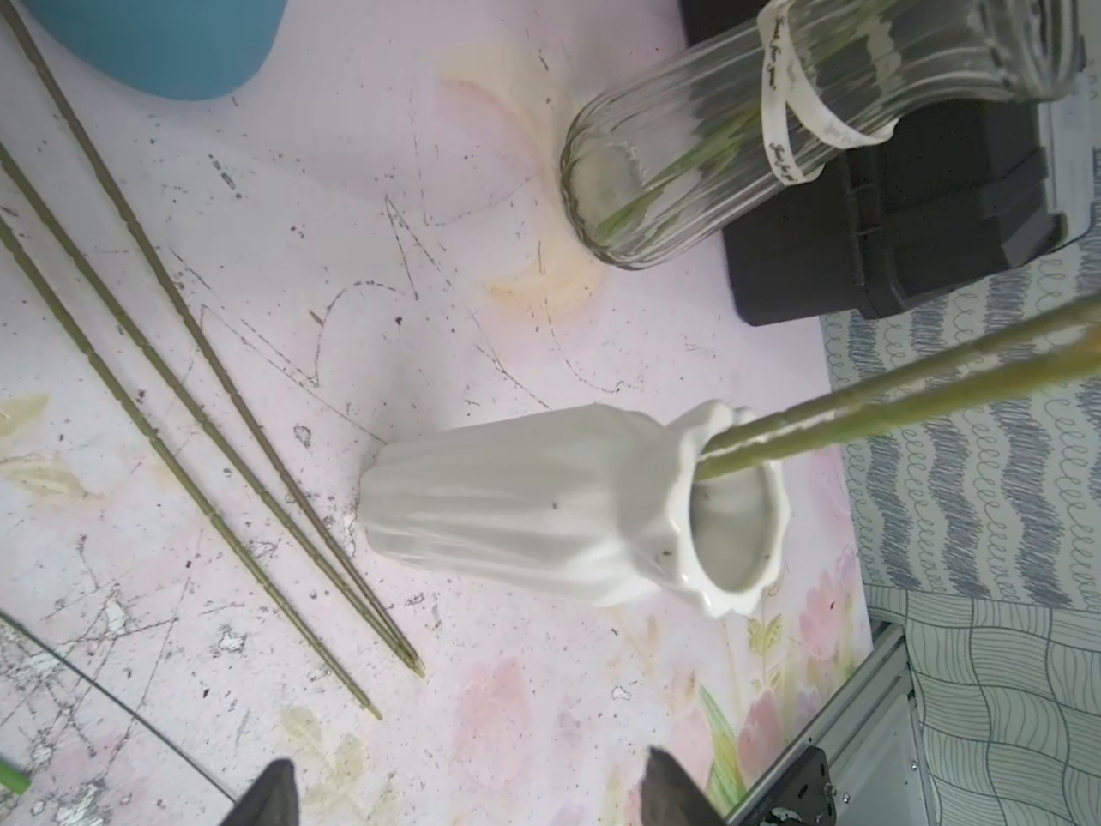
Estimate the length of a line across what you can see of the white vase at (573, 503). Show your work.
Actual span ≈ 5.3 cm
Edge pixels: (565, 595), (583, 407)
Span in pixels = √((583 - 565)² + (595 - 407)²) = 189 px
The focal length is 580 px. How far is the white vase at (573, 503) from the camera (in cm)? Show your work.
Distance from the camera = focal length · actual span / span in pixels = 580 · 5.3 / 189 = 16.3 cm
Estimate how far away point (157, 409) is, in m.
0.234
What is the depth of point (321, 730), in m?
0.266
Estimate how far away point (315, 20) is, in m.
0.278
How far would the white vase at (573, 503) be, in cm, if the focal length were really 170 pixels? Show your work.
Distance from the camera = focal length · actual span / span in pixels = 170 · 5.3 / 189 = 4.8 cm
